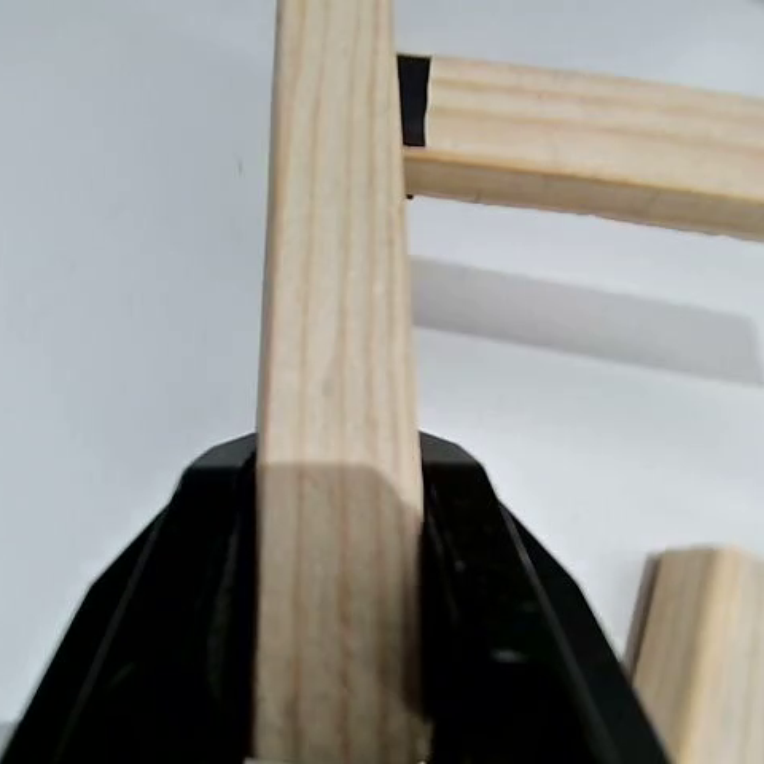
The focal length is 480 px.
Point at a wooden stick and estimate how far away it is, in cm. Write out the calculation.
Pixel: (339, 502)
Edges: (260, 381), (413, 382)
Apparent span = sqrt((413 - 260)^2 + (382 - 381)^2) = 153 px
Physical span: about 2.4 cm
Distance = focal length * physical span / apparent span = 480 * 2.4 / 153 = 7.5 cm
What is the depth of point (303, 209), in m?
0.088
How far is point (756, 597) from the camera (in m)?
0.091
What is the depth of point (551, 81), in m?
0.106
